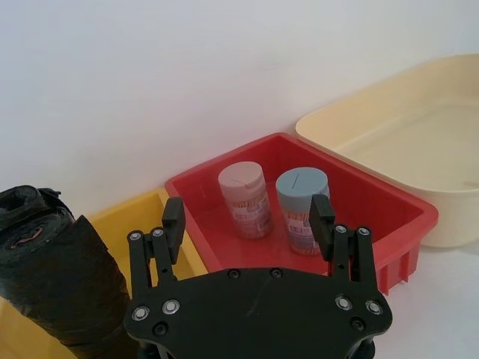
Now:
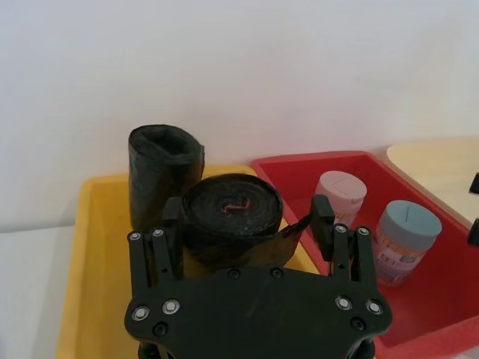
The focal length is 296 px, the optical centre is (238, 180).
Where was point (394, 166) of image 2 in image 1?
[302, 137]
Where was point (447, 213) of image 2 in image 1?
[346, 165]
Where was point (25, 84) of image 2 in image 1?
out of view
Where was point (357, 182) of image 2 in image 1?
[251, 166]
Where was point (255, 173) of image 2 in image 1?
[167, 194]
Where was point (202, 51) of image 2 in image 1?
[54, 108]
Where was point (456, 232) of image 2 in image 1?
[355, 180]
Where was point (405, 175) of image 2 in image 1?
[310, 142]
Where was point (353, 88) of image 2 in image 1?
[224, 84]
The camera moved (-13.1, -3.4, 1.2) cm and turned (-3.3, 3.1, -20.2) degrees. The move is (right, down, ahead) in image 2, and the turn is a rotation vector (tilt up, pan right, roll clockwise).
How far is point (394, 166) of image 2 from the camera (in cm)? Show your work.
Same point in image 1: (302, 137)
Lens distortion: small
Without the rotation = (302, 137) rotated by (3.3, -3.1, 20.2) degrees = (300, 142)
Shift in x = 300 - 394 = -94 px
Pixels from centre = 300 - 238 = 62 px
Depth = (focal length * move right - pixels from centre * move ahead) / shift = (296 * (-13.1) - 62 * 1.2) / (-94) = (-3877.6 - 74.4) / (-94) = -3952 / (-94) = 42.0 cm
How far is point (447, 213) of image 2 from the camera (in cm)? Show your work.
Same point in image 1: (346, 165)
Lens distortion: small
Without the rotation = (346, 165) rotated by (3.3, -3.1, 20.2) degrees = (330, 183)
Shift in x = 330 - 447 = -117 px
Pixels from centre = 330 - 238 = 92 px
Depth = (focal length * move right - pixels from centre * move ahead) / shift = (296 * (-13.1) - 92 * 1.2) / (-117) = (-3877.6 - 110.4) / (-117) = -3988 / (-117) = 34.1 cm
